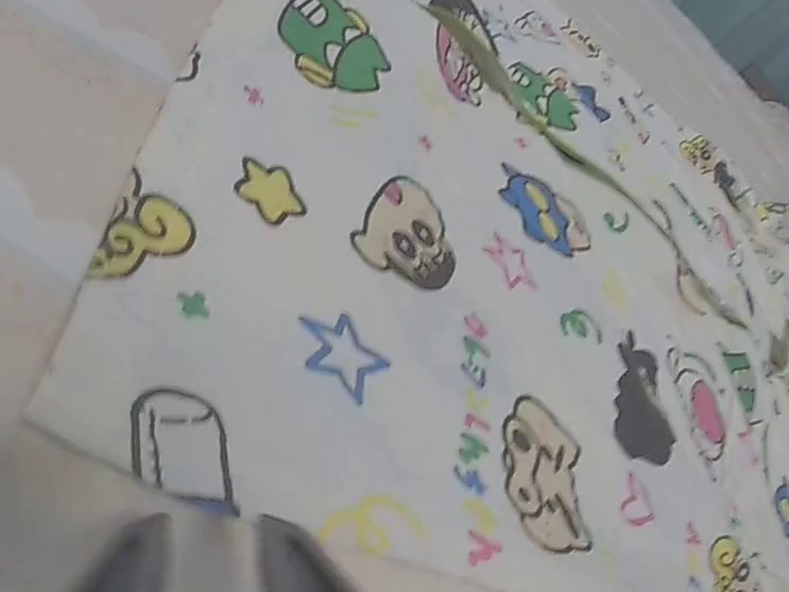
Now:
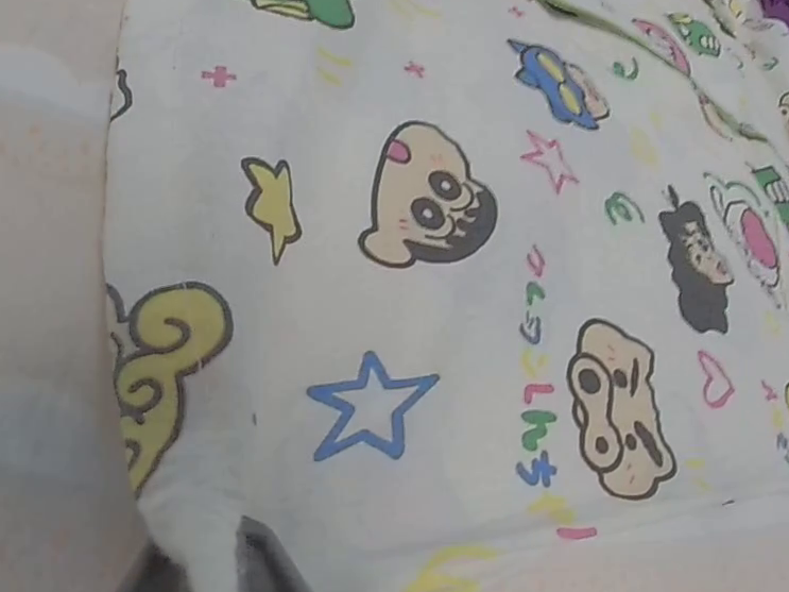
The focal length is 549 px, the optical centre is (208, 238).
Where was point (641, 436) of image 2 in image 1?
moved
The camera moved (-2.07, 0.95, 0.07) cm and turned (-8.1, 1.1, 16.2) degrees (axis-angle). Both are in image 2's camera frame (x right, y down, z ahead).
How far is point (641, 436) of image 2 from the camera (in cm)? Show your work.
Match in image 1: it moved, so can't triangulate
Estimated depth ~ 14.9 cm
